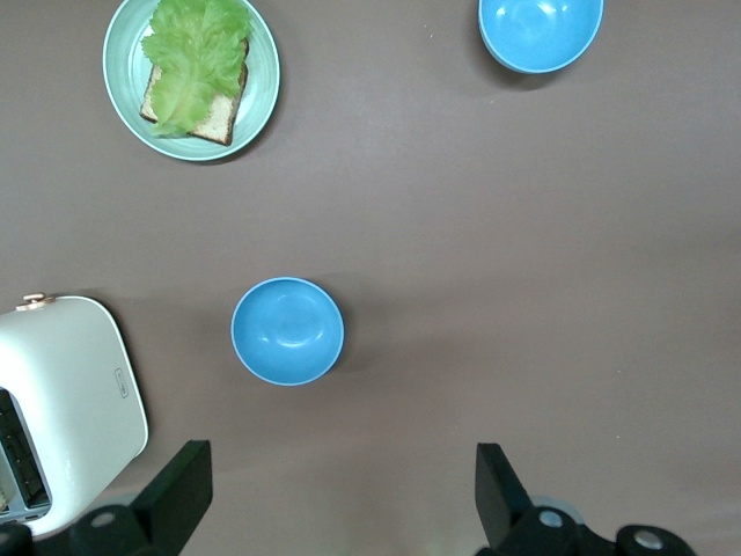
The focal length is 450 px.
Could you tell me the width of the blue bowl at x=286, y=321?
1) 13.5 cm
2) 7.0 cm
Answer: 1
